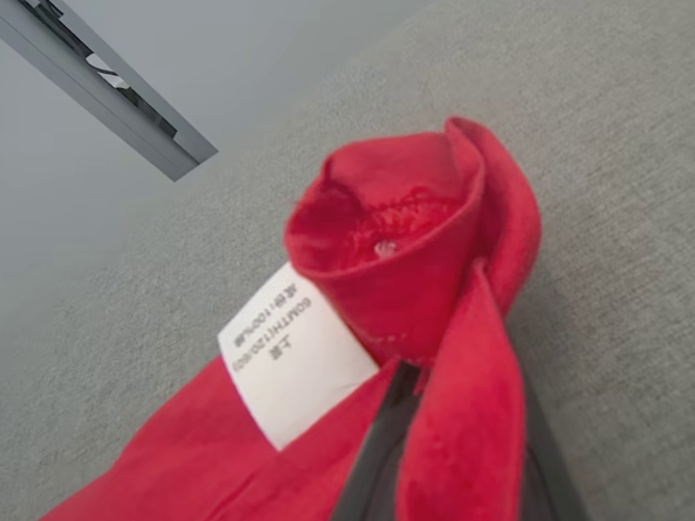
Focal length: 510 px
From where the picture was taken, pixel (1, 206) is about 702 mm away.
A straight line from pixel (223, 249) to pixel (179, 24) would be 448 mm long.
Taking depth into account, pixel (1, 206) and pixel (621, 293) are 760 mm apart.
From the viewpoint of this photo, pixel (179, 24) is 590 mm away.
